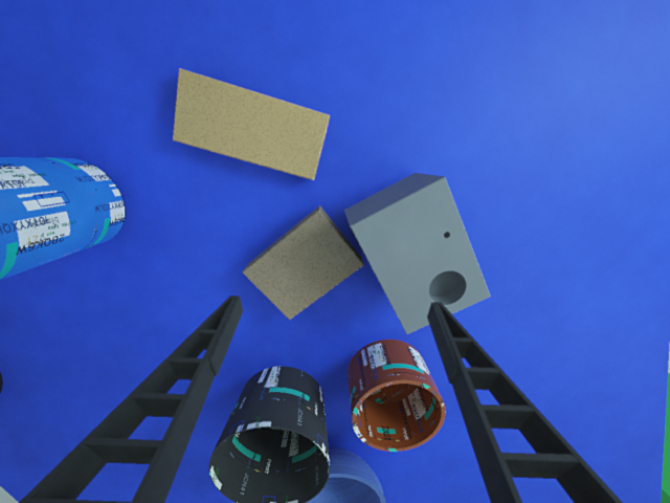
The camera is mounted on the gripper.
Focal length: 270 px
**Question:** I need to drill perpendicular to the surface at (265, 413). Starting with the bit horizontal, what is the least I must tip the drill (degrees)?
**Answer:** 4

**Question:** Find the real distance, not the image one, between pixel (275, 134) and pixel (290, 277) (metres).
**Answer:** 0.11

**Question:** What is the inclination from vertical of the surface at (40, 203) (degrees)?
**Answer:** 0

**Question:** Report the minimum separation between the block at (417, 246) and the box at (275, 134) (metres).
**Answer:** 0.03

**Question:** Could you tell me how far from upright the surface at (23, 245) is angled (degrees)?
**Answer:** 0

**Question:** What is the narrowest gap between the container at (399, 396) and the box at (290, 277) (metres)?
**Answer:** 0.08

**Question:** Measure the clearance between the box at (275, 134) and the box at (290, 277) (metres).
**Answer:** 0.02

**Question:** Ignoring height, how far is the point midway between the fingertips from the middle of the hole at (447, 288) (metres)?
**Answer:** 0.08

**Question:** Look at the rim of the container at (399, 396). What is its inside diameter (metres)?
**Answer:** 0.07

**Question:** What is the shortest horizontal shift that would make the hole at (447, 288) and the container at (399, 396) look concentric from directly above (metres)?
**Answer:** 0.12

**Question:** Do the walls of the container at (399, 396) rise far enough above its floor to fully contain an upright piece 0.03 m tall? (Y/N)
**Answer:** Y

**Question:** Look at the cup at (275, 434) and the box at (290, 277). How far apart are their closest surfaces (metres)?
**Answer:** 0.06

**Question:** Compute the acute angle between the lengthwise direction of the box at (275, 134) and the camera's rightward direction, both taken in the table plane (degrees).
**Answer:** 16

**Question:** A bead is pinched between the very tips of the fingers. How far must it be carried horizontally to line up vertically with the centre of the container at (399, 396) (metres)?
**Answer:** 0.15

